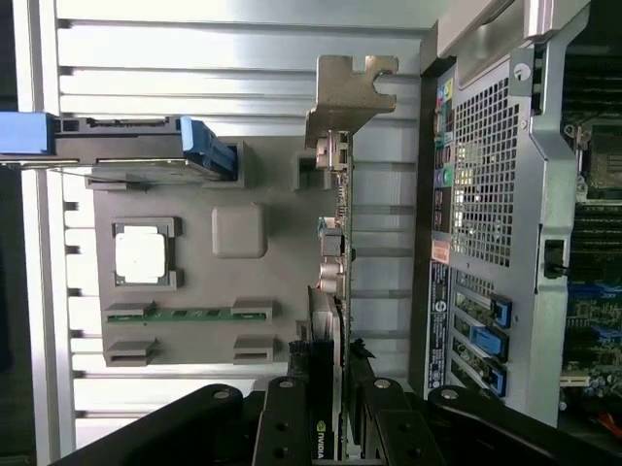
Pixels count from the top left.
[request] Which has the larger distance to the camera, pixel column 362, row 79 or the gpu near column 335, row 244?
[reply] gpu near column 335, row 244
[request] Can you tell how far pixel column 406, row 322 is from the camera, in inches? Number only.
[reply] 14.3
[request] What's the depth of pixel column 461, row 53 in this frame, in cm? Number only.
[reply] 28.3
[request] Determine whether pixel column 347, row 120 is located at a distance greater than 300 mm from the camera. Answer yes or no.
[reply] no
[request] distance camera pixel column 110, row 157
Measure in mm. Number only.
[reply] 192
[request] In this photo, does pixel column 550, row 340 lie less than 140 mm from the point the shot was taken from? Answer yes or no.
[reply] no
